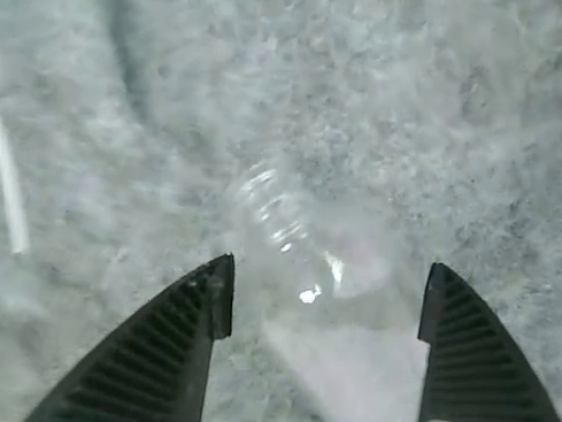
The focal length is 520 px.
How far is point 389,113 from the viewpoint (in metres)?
0.144

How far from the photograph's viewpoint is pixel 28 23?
0.439 feet

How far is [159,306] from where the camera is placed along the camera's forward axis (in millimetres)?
112

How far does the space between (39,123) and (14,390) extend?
95 mm

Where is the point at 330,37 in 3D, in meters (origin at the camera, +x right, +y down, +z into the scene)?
(0.013, -0.046, 0.136)

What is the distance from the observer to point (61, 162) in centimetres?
14.9

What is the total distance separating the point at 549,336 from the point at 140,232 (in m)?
0.135

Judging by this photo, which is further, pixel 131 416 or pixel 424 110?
pixel 424 110

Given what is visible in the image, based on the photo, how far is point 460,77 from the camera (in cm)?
13.8

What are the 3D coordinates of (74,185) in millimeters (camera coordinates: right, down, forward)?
(-60, -7, 152)

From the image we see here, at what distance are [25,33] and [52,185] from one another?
0.042 metres

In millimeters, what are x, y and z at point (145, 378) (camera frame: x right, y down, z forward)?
(-24, 30, 94)

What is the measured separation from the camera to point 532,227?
0.155 m

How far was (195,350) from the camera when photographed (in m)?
0.105

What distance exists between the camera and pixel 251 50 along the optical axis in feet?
0.451

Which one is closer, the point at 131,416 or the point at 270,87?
the point at 131,416

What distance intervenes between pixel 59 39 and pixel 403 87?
0.303ft

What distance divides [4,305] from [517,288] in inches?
6.40

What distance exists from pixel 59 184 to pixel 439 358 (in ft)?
0.373

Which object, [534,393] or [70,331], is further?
[70,331]

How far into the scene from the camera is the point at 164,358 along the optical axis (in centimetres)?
9.9
